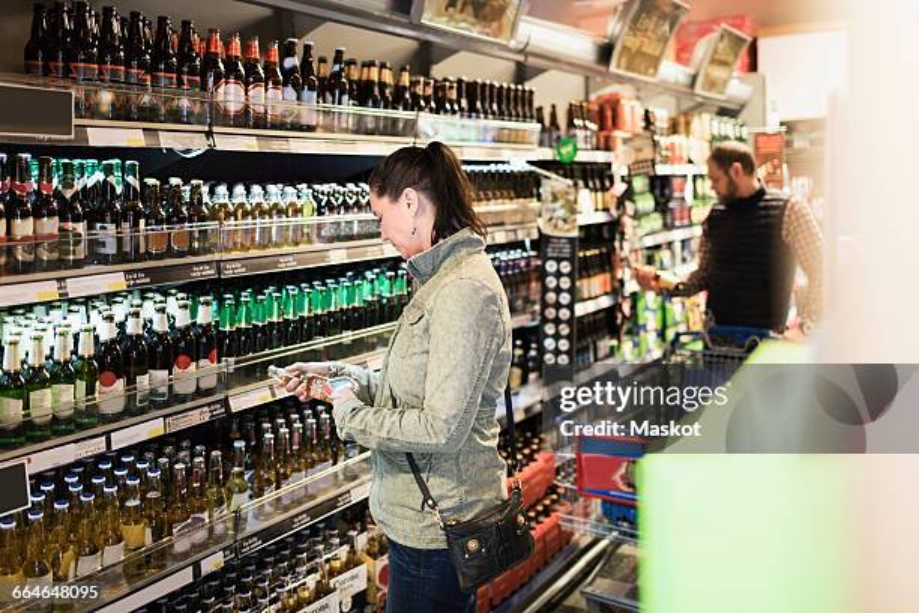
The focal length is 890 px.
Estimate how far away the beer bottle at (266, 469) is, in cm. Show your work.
Edges: (263, 431), (263, 497)
Actual span ≈ 23.4 cm
Span in pixels = 497 − 431 = 66 px
Distance from the camera = focal length × actual span ÷ span in pixels = 890 × 23.4 ÷ 66 = 315.5 cm
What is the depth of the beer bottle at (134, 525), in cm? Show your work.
Edges: (134, 475), (134, 575)
Actual span ≈ 30.3 cm
Span in pixels = 575 − 475 = 100 px
Distance from the camera = focal length × actual span ÷ span in pixels = 890 × 30.3 ÷ 100 = 269.7 cm
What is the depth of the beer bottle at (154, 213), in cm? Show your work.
Edges: (154, 179), (157, 258)
Actual span ≈ 24.6 cm
Span in pixels = √((157 − 154)² + (258 − 179)²) = 79 px
Distance from the camera = focal length × actual span ÷ span in pixels = 890 × 24.6 ÷ 79 = 277.1 cm
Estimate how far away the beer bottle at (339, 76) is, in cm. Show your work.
Edges: (338, 48), (338, 105)
Actual span ≈ 22.2 cm
Span in pixels = 105 − 48 = 57 px
Distance from the camera = focal length × actual span ÷ span in pixels = 890 × 22.2 ÷ 57 = 346.6 cm
